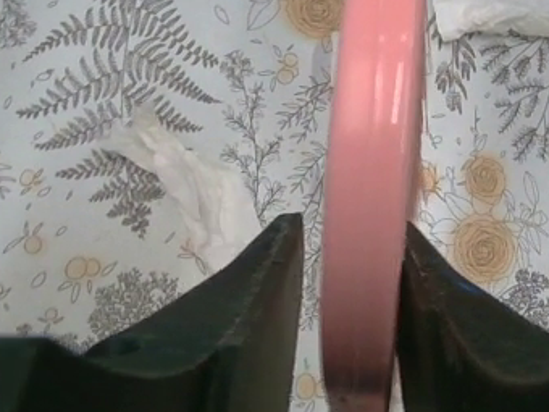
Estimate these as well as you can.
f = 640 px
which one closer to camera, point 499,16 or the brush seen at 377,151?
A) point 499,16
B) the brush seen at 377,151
B)

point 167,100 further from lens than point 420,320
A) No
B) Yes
B)

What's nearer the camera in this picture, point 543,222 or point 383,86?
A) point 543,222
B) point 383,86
B)

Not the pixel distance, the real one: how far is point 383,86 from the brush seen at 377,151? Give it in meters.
0.011 m

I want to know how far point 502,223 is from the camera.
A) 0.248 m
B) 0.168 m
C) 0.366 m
C)

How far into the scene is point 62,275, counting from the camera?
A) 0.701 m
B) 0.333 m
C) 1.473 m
B)

